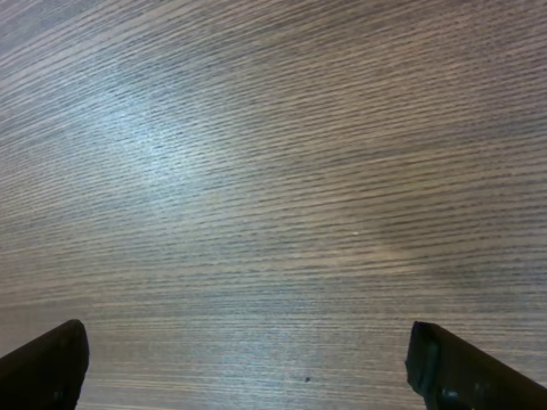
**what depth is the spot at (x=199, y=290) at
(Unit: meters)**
Roughly 0.200 meters.

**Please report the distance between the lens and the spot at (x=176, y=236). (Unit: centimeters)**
I'd say 19.6 centimeters.

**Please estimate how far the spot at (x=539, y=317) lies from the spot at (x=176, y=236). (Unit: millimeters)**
168 millimeters

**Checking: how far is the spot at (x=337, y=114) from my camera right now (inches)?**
Estimated at 6.2 inches.

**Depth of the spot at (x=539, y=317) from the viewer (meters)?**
Maybe 0.154 meters.

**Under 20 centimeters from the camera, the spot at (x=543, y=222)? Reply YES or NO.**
YES

